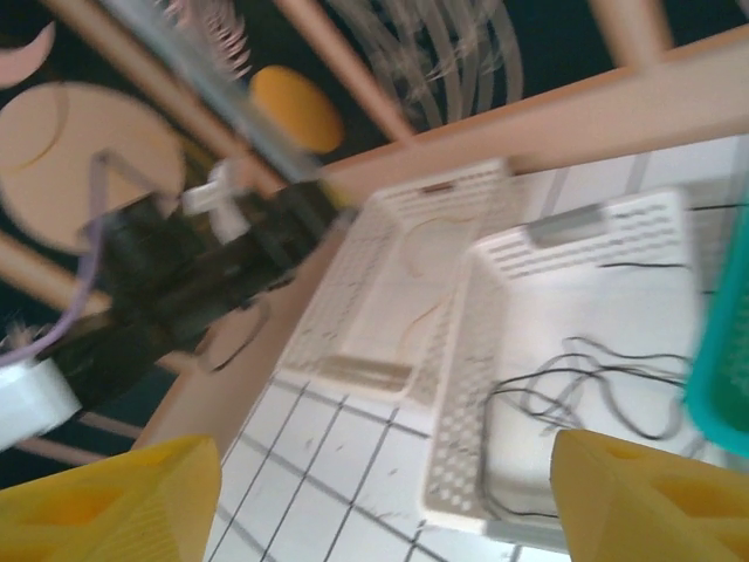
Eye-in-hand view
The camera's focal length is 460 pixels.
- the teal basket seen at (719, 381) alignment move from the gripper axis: right: 8.1 in, down: 4.0 in
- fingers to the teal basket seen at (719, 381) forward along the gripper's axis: 6.1 in
